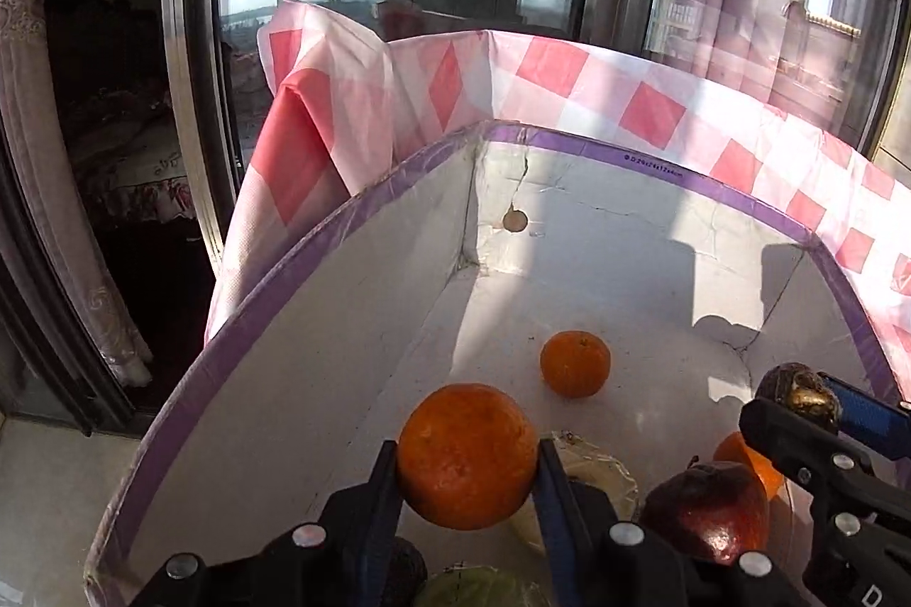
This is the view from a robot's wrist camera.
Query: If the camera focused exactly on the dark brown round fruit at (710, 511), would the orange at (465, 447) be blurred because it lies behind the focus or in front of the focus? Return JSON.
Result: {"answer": "in front of the focus"}
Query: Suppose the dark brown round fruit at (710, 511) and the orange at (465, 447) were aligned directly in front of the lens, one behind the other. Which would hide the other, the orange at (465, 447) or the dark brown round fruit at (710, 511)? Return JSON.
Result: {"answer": "the orange"}
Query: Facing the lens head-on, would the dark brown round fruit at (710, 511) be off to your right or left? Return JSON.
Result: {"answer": "left"}
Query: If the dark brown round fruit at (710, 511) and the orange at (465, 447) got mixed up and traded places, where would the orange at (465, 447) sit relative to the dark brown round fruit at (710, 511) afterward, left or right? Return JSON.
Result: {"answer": "right"}
